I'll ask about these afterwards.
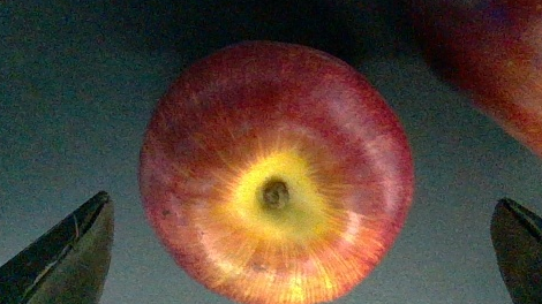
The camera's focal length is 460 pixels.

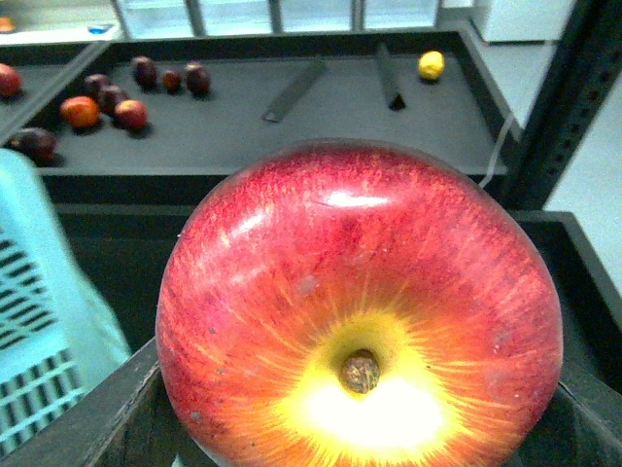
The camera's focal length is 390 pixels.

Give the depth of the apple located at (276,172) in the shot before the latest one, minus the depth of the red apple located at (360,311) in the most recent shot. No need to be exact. 2 inches
